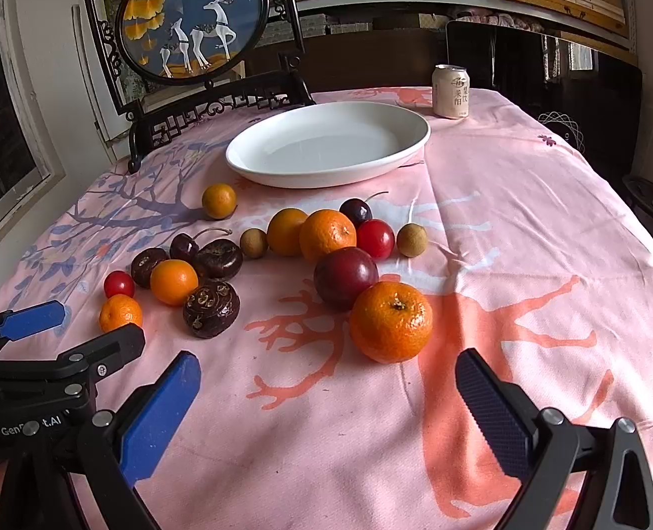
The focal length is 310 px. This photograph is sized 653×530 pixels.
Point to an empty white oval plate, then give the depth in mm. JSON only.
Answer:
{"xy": [328, 144], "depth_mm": 388}

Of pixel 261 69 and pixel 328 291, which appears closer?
pixel 328 291

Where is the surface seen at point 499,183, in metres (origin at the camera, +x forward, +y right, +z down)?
(0.278, 0.181, -0.085)

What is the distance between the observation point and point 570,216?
225 mm

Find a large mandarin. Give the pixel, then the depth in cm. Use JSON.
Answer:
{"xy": [391, 321], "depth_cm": 14.9}

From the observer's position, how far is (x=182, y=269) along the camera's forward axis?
0.209 metres

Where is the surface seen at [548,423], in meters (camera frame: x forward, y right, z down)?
(0.057, 0.058, 0.042)

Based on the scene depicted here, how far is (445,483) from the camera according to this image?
0.110m

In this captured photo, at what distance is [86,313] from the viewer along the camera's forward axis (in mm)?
225

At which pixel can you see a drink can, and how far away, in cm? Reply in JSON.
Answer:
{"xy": [451, 92], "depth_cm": 41.0}

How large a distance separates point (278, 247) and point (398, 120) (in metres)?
0.281

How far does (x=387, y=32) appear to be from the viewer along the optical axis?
91.2cm

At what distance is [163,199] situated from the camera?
0.363m

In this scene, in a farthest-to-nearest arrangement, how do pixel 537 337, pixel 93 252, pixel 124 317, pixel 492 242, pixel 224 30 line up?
pixel 224 30, pixel 93 252, pixel 492 242, pixel 124 317, pixel 537 337

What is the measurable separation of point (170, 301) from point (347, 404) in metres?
0.147

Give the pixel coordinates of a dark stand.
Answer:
(194, 14)

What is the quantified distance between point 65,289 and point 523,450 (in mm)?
406

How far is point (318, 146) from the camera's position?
38.8cm

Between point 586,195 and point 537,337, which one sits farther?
point 586,195

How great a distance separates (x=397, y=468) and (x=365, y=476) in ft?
0.051

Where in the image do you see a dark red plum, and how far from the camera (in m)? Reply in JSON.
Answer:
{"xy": [344, 277], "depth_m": 0.180}

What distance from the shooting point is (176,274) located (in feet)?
0.675
